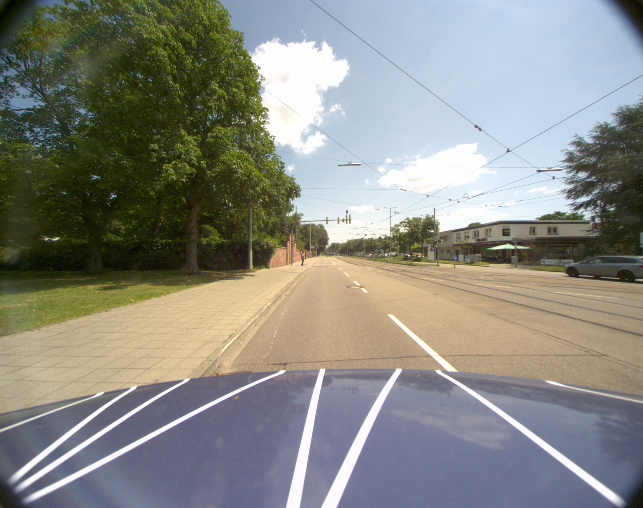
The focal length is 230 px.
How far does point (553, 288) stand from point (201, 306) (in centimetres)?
1366

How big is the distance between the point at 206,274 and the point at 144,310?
8852 millimetres

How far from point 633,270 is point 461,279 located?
30.2 feet

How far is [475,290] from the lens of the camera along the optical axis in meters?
9.31

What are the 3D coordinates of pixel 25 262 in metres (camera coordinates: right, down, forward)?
(-21.73, 0.44, 16.54)

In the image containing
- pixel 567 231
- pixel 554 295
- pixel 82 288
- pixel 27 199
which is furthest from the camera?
pixel 567 231

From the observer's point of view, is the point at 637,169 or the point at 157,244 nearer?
the point at 157,244

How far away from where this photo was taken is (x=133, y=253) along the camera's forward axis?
18.6 m

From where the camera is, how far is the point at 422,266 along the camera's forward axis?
931 inches

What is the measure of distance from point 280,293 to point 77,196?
1231 cm

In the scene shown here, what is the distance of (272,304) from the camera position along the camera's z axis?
279 inches

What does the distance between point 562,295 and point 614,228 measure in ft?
107

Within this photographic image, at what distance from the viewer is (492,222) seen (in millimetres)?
38738

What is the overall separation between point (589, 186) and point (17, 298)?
48.5 metres

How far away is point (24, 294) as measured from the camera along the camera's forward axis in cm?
768

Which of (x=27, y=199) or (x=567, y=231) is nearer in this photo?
(x=27, y=199)

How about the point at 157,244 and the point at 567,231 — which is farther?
the point at 567,231

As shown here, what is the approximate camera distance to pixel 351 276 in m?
13.7

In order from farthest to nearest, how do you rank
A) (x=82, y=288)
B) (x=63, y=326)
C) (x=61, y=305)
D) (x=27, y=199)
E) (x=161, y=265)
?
(x=161, y=265) > (x=27, y=199) > (x=82, y=288) > (x=61, y=305) > (x=63, y=326)

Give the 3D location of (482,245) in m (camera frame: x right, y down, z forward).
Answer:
(31.28, -2.11, 44.10)

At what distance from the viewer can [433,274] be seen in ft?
51.5

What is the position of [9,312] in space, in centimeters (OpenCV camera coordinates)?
(-749, 134, 539)

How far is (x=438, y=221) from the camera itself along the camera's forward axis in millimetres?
50628
